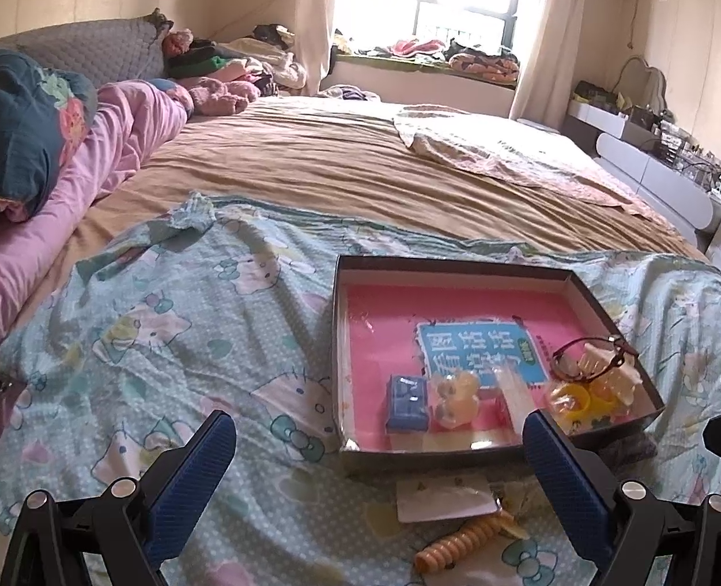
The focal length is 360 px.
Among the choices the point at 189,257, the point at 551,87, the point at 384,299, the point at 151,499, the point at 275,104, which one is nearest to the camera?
the point at 151,499

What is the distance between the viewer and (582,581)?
14.5 cm

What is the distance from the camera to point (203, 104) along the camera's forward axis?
3.951 ft

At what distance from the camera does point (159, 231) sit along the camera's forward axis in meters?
0.458

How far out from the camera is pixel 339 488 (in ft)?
0.696

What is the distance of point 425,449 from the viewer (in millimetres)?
239

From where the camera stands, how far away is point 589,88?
6.834ft

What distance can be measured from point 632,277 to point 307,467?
0.553 m

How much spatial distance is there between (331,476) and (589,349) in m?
0.268

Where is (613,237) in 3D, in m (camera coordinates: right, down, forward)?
(0.514, -0.124, 0.588)

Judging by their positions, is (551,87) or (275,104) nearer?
(275,104)

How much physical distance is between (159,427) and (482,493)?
24.0 centimetres

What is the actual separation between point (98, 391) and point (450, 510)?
30.0 centimetres

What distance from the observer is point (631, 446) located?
209mm

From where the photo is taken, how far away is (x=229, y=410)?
25.5 cm

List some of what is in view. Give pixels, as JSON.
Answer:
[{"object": "ribbed orange spiral hair tie", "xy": [461, 542]}]

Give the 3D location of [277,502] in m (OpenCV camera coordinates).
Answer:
(-0.056, 0.134, 0.198)

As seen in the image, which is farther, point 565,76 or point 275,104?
point 565,76
